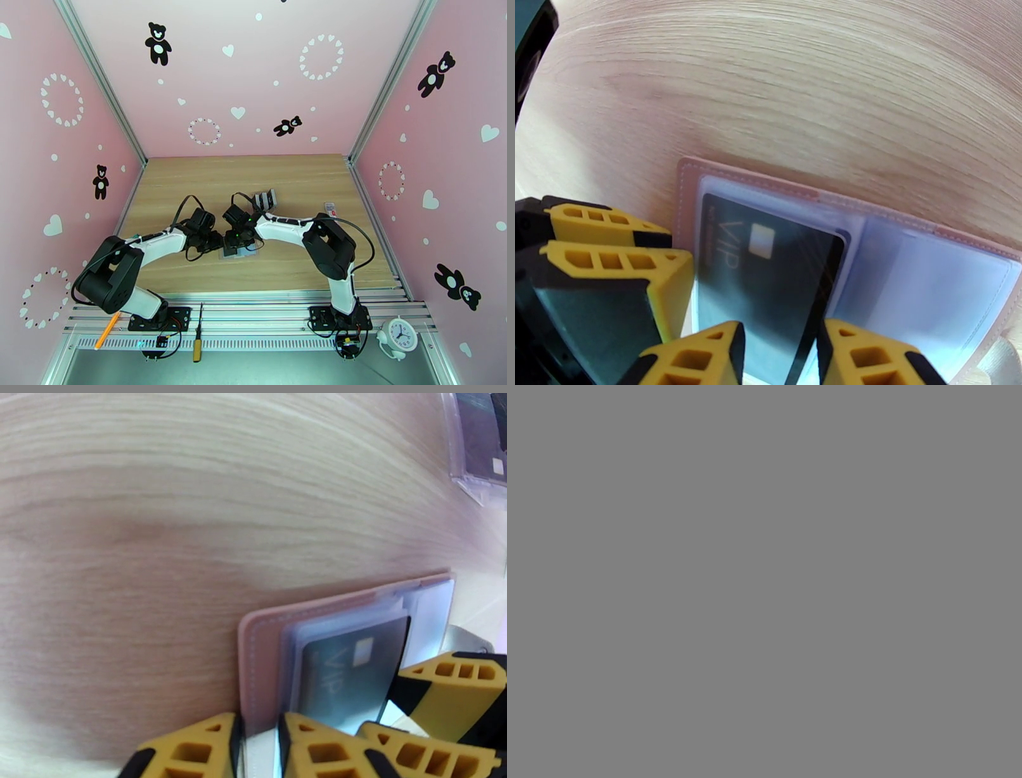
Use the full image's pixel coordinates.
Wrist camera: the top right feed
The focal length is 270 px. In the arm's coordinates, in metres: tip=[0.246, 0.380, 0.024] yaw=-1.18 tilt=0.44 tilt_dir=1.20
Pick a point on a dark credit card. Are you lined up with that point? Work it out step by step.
Dark credit card: at (769, 272)
Where the gripper would land: (786, 325)
Error right in the image ≈ -0.006 m
Error up in the image ≈ 0.022 m
Image right, in the arm's axes = (cos(yaw), sin(yaw)) = (cos(-1.18), sin(-1.18)) = (0.381, -0.925)
Image up, in the arm's axes = (-sin(yaw), cos(yaw)) = (0.925, 0.381)
Move = error right · image right + error up · image up = -0.006 · (0.381, -0.925) + 0.022 · (0.925, 0.381) = (0.018, 0.014) m
Target = tip + move = (0.246, 0.380) + (0.018, 0.014) = (0.264, 0.394) m
Distance to move = √(0.018² + 0.014²) = 0.023 m
Lined up (within 0.02 m)? 0.023 ≥ 0.02, so no
